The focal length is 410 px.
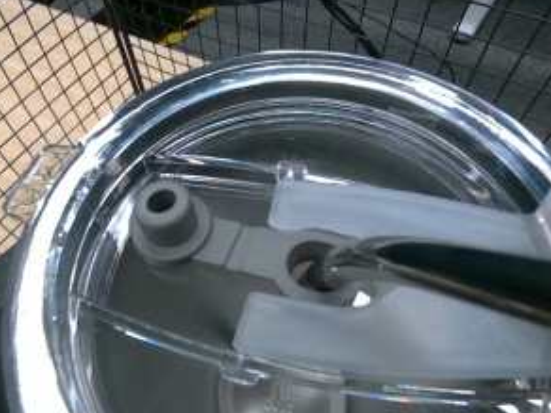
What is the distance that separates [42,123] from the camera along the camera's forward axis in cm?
33.4

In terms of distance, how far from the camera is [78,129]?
329mm

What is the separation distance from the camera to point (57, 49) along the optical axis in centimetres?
37.8

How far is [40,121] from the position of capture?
0.336 meters

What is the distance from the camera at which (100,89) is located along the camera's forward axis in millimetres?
351

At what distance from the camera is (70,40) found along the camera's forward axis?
0.382 m

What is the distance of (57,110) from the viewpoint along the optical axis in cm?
33.8

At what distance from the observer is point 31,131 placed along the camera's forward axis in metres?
0.334

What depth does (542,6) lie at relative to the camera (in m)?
1.487
